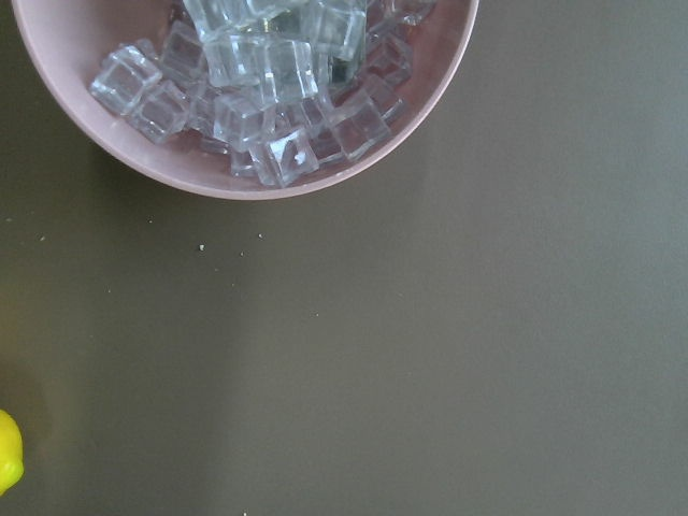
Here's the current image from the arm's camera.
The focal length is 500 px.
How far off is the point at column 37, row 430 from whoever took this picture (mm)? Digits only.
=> 322
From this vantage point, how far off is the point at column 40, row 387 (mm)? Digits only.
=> 319
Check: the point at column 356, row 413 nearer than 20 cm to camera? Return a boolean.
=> False
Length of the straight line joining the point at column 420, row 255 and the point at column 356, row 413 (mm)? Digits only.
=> 112
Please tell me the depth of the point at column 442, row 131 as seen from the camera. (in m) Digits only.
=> 0.312
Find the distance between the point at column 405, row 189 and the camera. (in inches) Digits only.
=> 12.4
